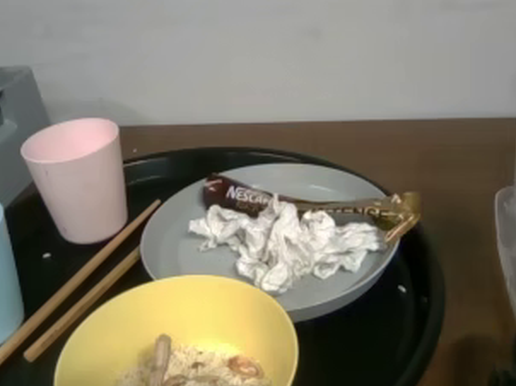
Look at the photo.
The longest measurement of the pink cup seen at (84, 217) is around 100 mm.
The pink cup seen at (84, 217) is roughly 64 mm across.
Of the pink cup seen at (84, 217) and the yellow bowl seen at (216, 313), the one in front from the camera's view is the yellow bowl.
In this image, the depth of the grey-green plate seen at (311, 183) is roughly 465 mm.
